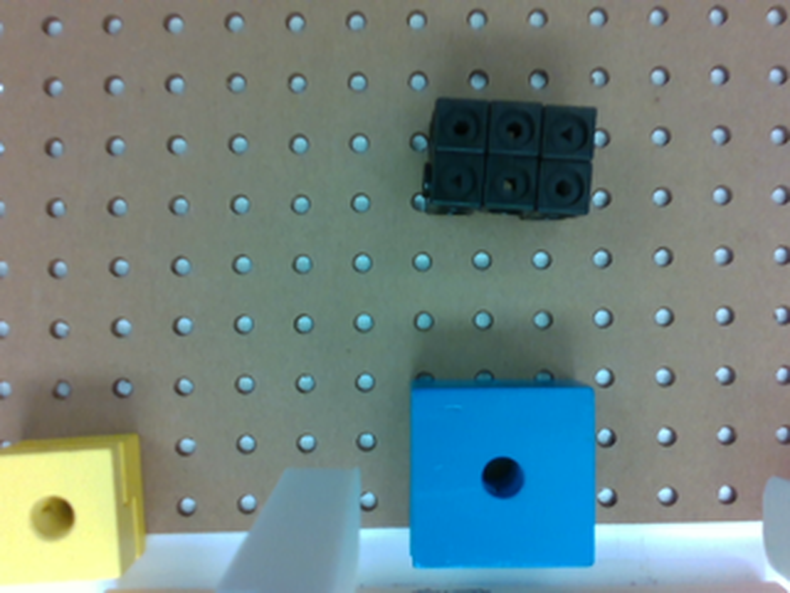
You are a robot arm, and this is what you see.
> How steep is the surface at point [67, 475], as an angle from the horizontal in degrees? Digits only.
2
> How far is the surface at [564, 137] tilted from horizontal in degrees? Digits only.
8
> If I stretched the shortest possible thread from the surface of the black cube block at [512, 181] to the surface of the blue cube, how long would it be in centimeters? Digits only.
6
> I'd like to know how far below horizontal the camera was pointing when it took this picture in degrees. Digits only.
89
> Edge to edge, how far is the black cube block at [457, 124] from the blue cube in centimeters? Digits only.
9
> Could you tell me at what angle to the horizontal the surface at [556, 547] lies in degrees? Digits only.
2
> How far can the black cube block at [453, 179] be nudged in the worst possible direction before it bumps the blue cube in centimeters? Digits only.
7
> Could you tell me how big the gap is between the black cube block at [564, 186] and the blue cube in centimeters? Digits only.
6
